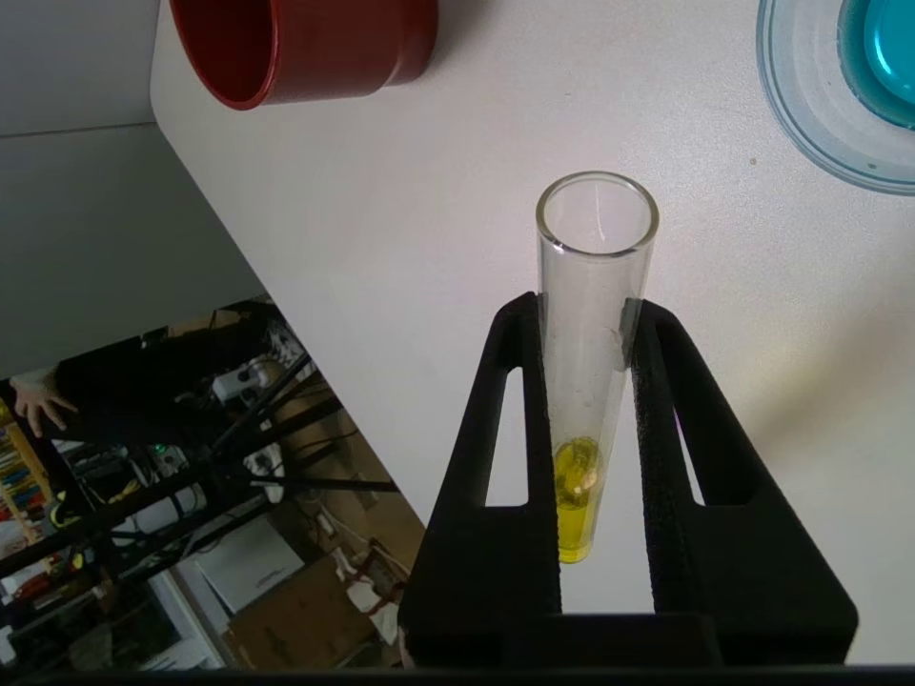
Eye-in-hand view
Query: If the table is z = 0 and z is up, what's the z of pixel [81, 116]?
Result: 5.3 cm.
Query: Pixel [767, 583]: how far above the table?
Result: 17.5 cm.
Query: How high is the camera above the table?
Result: 23.3 cm.
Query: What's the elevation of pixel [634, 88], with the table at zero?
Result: 0.0 cm.
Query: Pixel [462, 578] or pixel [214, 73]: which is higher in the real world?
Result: Pixel [462, 578].
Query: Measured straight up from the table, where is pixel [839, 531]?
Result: 0.0 cm.
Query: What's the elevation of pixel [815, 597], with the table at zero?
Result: 17.3 cm.
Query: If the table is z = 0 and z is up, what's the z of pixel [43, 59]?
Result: 7.8 cm.
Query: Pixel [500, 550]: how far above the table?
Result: 18.9 cm.
